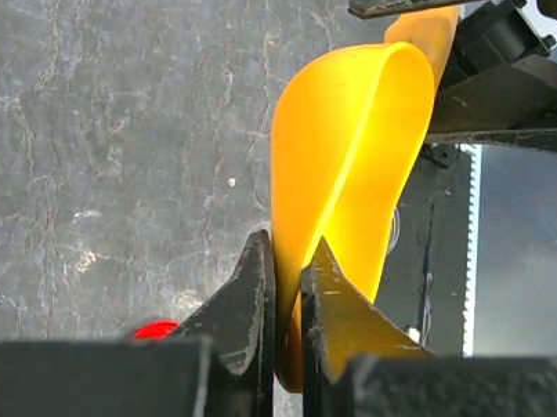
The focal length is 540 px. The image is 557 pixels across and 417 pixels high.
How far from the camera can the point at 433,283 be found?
53.7 cm

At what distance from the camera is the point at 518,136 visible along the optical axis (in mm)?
189

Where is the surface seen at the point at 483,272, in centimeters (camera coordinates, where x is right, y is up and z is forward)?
(21.9, -6.9, 57.8)

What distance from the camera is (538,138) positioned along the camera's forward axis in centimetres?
18.6

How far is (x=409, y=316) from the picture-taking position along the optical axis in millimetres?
513

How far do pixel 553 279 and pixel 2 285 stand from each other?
0.57 meters

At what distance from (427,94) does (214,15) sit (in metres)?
0.37

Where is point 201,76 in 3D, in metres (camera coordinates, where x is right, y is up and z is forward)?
(-0.069, 0.118, 0.479)

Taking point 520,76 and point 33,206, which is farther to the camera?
point 33,206

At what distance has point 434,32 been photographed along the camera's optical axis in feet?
0.65

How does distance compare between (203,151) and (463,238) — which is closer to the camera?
(203,151)

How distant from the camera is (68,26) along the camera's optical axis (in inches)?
17.04

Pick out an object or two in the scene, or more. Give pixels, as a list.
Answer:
- orange scoop (353, 153)

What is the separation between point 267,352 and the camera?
0.07 metres

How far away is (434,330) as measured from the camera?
20.51 inches

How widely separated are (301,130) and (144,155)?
31.0 centimetres

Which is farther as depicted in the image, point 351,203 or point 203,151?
point 203,151

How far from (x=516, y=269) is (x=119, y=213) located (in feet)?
1.43
